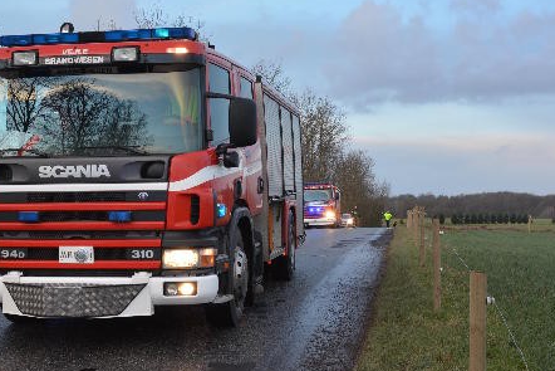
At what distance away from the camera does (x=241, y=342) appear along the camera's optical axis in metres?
7.36

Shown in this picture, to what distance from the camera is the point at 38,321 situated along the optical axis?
817 cm

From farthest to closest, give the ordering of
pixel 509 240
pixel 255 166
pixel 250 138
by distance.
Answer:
pixel 509 240 > pixel 255 166 > pixel 250 138

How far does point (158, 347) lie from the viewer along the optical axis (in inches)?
275

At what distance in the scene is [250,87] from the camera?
931 cm

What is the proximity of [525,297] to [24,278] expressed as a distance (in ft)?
24.6

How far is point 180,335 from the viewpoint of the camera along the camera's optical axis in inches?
300

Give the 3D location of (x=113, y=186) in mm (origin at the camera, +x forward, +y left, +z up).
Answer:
(6587, 1496, -10)

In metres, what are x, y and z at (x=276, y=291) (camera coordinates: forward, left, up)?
(11.32, 0.01, -1.63)

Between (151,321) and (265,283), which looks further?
(265,283)

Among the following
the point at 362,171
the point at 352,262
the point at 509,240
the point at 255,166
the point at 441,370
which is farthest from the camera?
the point at 362,171

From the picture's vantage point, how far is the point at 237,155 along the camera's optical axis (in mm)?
7822

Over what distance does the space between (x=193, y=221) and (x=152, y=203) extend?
0.42 meters

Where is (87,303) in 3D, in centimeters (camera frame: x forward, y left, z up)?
(653, 174, -108)

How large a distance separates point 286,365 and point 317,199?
1306 inches

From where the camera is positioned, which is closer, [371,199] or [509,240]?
[509,240]

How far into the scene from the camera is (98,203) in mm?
6584

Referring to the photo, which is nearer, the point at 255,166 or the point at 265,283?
the point at 255,166

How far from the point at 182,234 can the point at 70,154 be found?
1315 mm

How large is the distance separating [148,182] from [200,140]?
2.32 ft

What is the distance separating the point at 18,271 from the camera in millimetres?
6791

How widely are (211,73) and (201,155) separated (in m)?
1.02

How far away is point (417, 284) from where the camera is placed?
453 inches
